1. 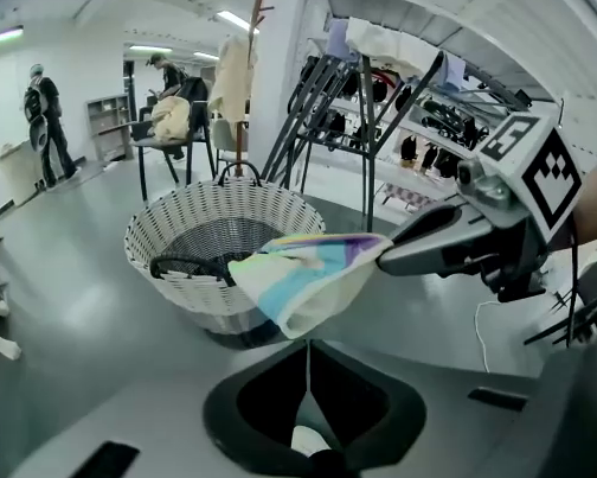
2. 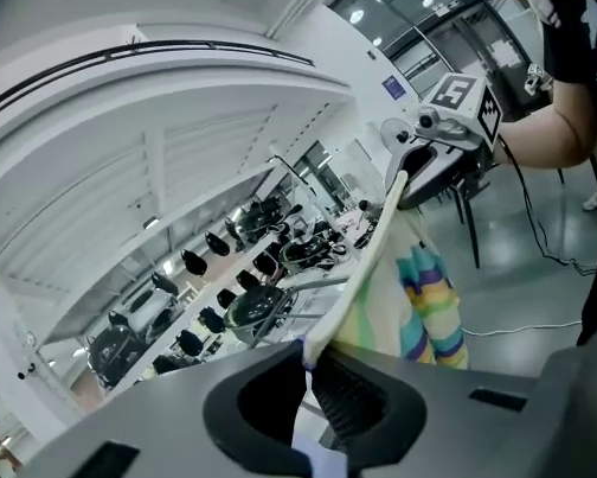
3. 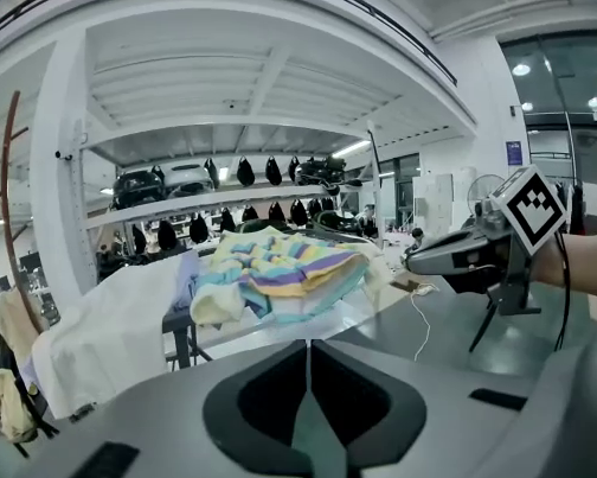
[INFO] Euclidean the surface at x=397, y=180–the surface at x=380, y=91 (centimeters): 324.1
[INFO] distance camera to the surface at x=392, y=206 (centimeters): 509.1
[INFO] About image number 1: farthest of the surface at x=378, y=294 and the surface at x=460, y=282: surface at x=460, y=282
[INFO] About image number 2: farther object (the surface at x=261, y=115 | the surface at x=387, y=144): surface at x=387, y=144
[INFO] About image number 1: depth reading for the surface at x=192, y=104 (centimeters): 78.8
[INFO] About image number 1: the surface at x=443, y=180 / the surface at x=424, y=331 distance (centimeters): 169.9
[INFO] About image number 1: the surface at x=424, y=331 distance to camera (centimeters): 65.7
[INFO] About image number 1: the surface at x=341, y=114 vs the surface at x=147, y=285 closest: surface at x=147, y=285
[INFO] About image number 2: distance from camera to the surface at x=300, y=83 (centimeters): 199.1
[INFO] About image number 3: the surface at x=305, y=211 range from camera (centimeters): 178.6
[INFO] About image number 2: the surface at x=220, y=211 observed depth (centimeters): 155.9
